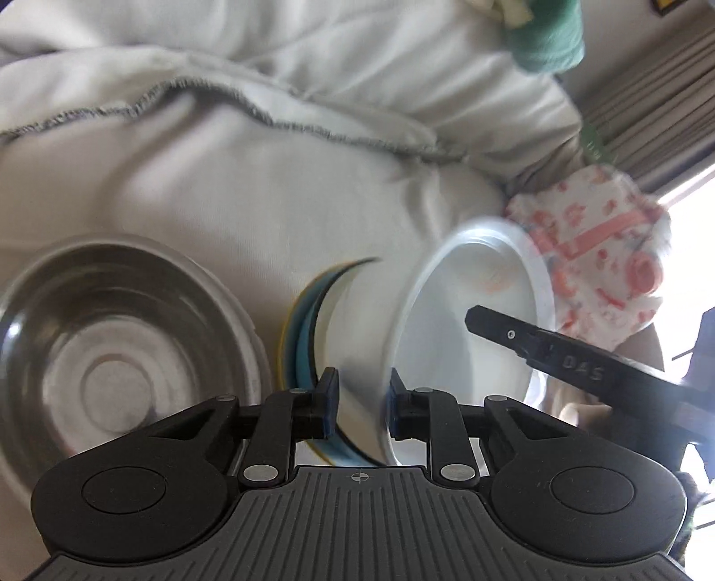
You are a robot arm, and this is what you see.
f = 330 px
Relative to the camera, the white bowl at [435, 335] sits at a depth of 16.1 centimetres.
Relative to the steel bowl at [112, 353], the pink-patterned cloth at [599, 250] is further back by 36.8 centimetres.
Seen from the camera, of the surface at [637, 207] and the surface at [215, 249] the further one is the surface at [637, 207].
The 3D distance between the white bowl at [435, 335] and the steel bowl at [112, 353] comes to 19.8 centimetres.
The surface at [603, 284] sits 52.1 centimetres from the camera.
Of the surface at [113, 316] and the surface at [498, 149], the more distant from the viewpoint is the surface at [498, 149].
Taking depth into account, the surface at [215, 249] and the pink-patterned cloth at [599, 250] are 66.7 centimetres apart.
